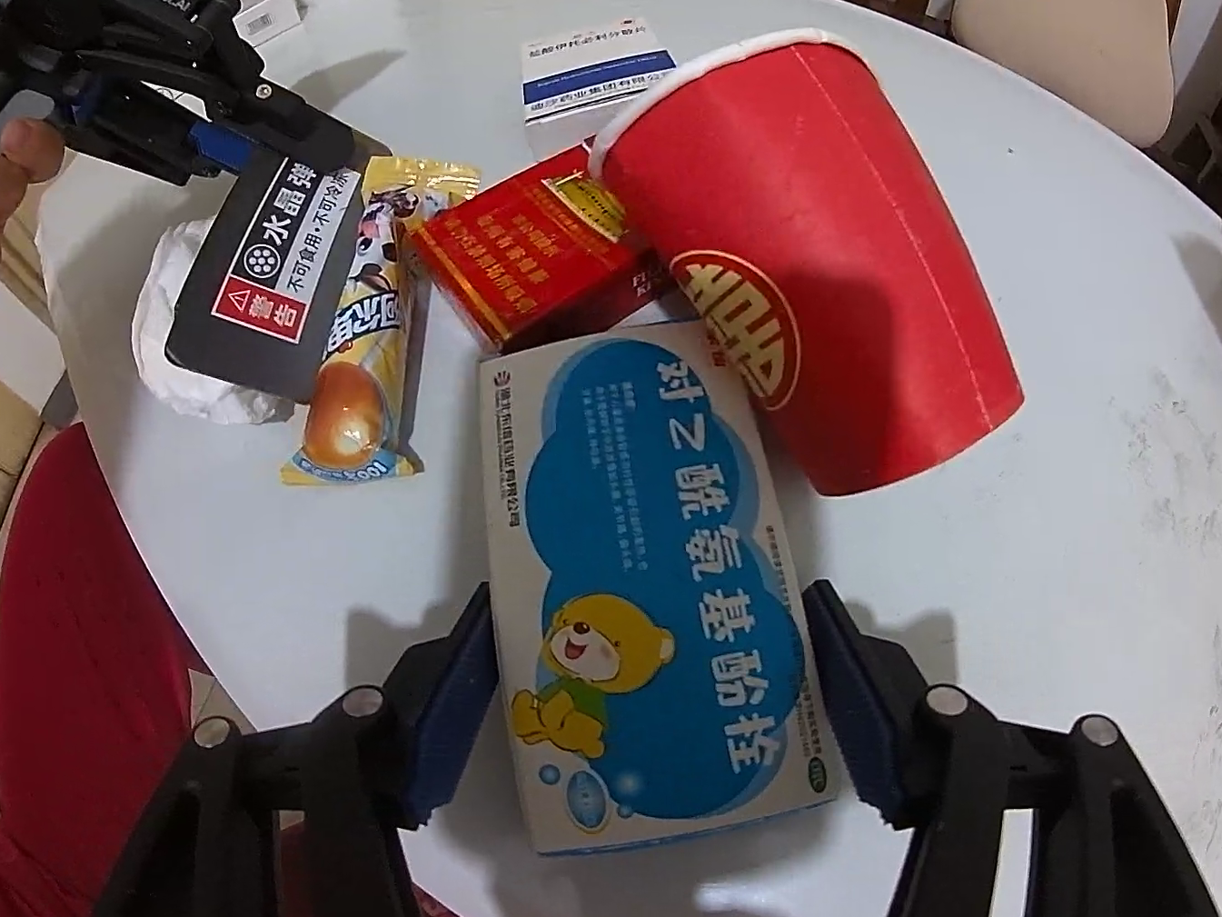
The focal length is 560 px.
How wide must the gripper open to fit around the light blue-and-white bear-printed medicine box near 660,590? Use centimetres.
5.8 centimetres

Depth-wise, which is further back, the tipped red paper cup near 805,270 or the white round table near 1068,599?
the white round table

